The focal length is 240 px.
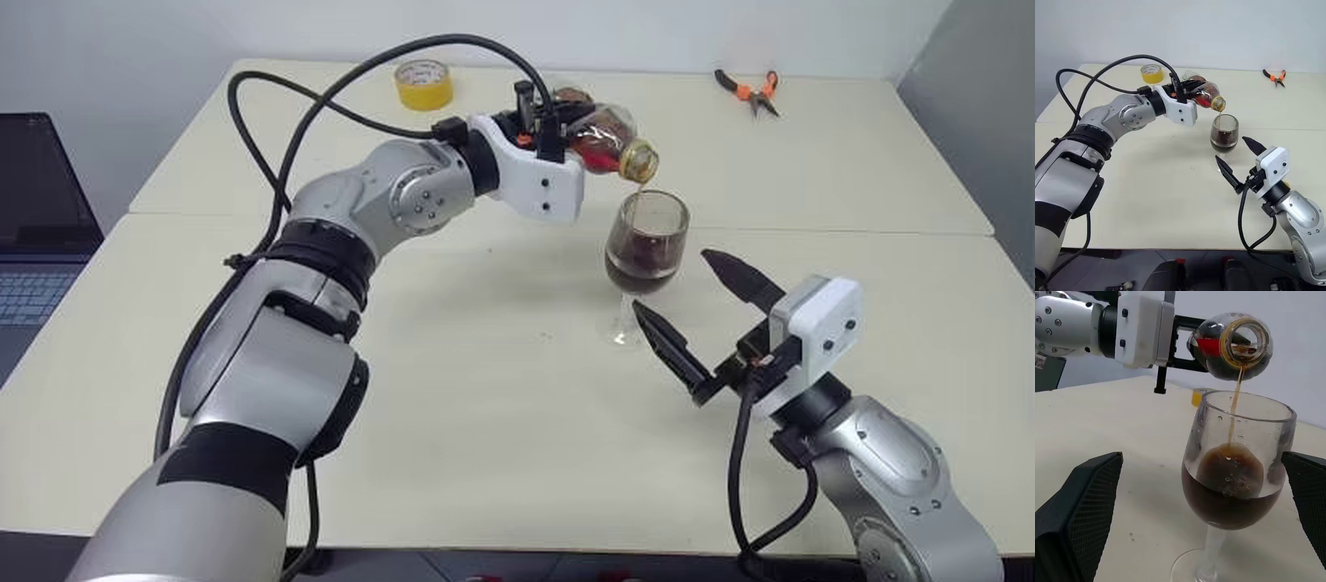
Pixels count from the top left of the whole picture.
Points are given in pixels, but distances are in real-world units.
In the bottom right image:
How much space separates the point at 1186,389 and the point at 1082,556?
703 mm

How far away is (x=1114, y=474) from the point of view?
9.1cm

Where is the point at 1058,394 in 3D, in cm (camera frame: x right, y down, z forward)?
(-30.8, -10.6, 60.7)

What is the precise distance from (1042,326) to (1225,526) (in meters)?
0.218

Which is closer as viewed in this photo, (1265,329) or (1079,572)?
(1079,572)

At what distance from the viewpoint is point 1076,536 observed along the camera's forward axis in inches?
2.40

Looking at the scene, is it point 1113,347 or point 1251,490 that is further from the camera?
point 1113,347

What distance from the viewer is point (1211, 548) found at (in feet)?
0.657

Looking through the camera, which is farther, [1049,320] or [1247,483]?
[1049,320]

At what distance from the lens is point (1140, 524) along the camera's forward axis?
0.844ft

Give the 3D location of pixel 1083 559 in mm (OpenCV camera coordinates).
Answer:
(-26, 33, 65)

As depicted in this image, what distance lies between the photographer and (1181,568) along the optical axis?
8.54 inches

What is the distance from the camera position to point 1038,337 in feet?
0.694

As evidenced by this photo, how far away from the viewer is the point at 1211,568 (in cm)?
20.3

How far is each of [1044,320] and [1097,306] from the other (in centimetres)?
4.8

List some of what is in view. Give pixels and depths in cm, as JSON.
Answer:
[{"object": "drink", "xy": [1228, 483], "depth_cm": 14.3}]

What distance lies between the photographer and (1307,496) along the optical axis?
0.085 meters

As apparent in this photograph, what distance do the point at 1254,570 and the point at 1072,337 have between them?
26.4cm
